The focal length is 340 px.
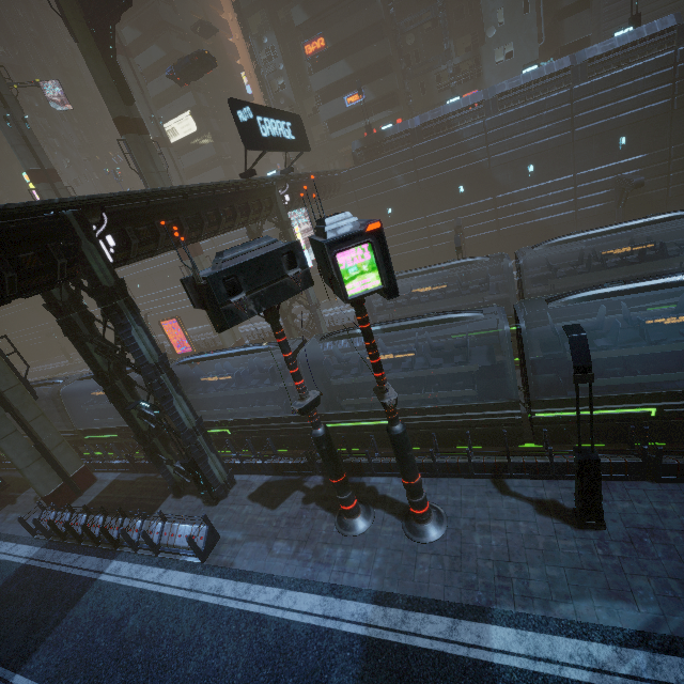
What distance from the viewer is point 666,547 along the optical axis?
840 centimetres

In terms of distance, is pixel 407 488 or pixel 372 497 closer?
pixel 407 488

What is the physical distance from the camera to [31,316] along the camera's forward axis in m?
57.4

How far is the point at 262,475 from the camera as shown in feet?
50.4

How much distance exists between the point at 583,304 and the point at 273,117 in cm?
1850

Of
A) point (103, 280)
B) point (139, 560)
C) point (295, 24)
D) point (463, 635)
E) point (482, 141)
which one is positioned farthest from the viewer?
point (295, 24)

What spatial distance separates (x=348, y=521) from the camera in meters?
11.5

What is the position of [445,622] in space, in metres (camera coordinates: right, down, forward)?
(2.53, 6.88, 8.39)

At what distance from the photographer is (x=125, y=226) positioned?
12.1 m

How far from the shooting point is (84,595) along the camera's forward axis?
487 inches

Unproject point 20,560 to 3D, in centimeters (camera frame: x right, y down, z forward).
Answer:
(-1419, 966, 1511)

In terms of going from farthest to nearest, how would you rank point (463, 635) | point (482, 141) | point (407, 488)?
1. point (482, 141)
2. point (407, 488)
3. point (463, 635)

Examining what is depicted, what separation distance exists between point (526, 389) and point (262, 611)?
36.5 ft

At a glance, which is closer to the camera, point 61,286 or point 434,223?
point 61,286

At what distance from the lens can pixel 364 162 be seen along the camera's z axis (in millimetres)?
31984

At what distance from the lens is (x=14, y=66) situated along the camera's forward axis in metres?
51.7

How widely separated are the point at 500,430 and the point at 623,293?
576 cm

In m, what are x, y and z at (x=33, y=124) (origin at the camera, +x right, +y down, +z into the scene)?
(-48.57, -34.26, 53.88)

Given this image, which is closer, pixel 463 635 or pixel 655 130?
pixel 463 635

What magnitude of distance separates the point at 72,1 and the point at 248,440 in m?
29.3

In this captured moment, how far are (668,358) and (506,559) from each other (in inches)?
362

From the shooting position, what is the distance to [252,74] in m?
65.9

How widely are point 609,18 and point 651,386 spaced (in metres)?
38.8
